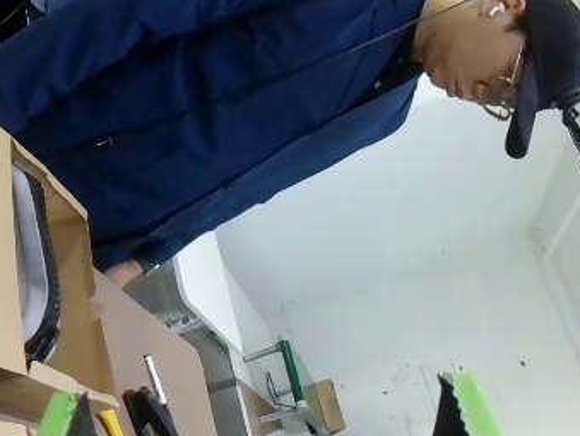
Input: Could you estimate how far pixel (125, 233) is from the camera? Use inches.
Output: 35.6
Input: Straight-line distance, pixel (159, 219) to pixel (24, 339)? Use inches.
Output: 16.4
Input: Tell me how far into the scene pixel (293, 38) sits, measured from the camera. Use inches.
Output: 29.5
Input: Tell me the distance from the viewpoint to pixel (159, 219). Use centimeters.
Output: 89.3
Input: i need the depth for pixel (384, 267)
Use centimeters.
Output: 400.9
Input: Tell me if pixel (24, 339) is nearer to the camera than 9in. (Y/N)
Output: N
